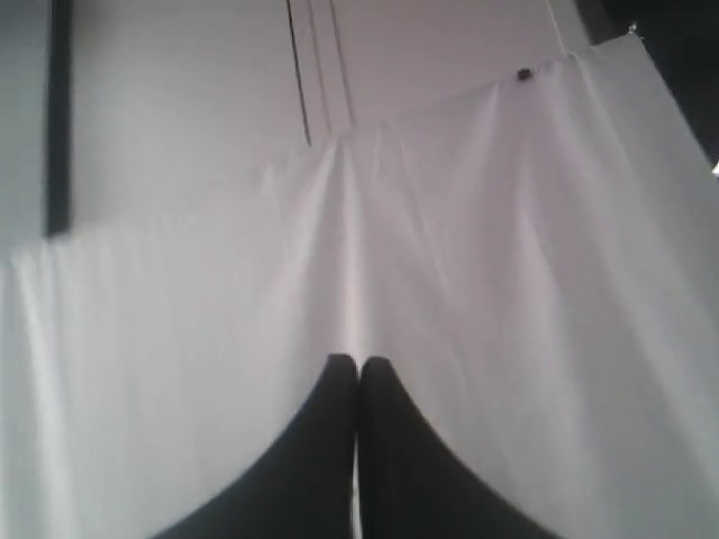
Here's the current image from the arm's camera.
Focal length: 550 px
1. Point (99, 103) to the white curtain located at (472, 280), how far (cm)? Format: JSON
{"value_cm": 43.4}
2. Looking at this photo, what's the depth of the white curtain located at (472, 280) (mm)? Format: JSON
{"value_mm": 406}
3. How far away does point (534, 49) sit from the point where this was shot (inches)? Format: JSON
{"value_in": 20.1}
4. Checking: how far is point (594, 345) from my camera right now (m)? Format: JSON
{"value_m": 0.374}
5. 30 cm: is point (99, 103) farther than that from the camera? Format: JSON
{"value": true}
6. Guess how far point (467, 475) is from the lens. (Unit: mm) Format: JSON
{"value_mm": 67}
